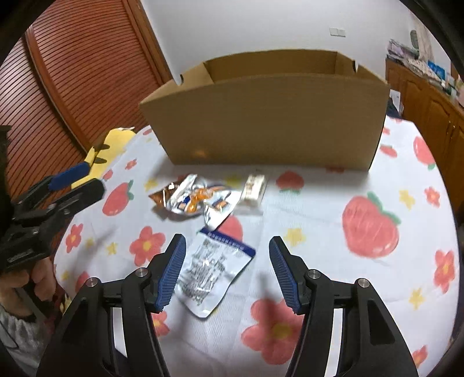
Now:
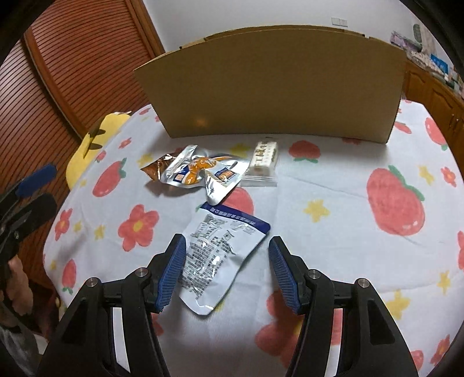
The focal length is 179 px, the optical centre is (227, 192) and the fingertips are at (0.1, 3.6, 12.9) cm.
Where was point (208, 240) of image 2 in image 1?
[207, 261]
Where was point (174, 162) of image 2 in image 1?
[177, 191]
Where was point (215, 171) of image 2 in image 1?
[212, 202]
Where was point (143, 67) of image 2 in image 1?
[148, 102]
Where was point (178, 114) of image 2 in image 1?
[180, 145]
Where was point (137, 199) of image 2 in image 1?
[146, 221]
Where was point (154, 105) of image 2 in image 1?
[157, 136]
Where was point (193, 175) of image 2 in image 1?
[194, 204]
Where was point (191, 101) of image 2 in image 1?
[191, 136]
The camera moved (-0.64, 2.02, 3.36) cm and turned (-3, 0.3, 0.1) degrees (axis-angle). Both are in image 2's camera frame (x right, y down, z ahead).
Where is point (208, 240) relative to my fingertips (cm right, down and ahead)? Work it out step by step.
In image 1: (207, 261)
Lens distortion: too large to triangulate
Depth: about 12.4 cm
Right of the camera = (x - centre x) * depth / focal length = (208 - 227) * 12.4 / 179 = -1.3 cm
Down from the camera = (y - centre y) * depth / focal length = (240 - 192) * 12.4 / 179 = 3.3 cm
Offset = (right, down, depth) - fingertips = (-1.3, 3.3, 12.4) - (0.1, 3.6, 12.9) = (-1.4, -0.3, -0.5) cm
Would the fingertips close on that exact spot? yes
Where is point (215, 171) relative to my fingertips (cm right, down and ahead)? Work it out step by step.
In image 1: (212, 202)
Lens distortion: small
With the camera's turn undone = (212, 202) rotated by (3, -0.3, -0.1) degrees = (211, 193)
Shift in y = 193 - 171 = 22 px
Pixels from centre = 193 - 192 = 1 px
Depth = (focal length * move down - pixels from centre * move ahead) / shift = (179 * 2.02 - 1 * 3.36) / 22 = (361.58 - 3.36) / 22 = 358.22 / 22 = 16.3 cm
Right of the camera = (x - centre x) * depth / focal length = (215 - 227) * 16.3 / 179 = -1.1 cm
Down from the camera = (y - centre y) * depth / focal length = (171 - 192) * 16.3 / 179 = -1.9 cm
Offset = (right, down, depth) - fingertips = (-1.1, -1.9, 16.3) - (0.1, 3.6, 12.9) = (-1.2, -5.5, 3.4) cm
Would the fingertips close on that exact spot? no
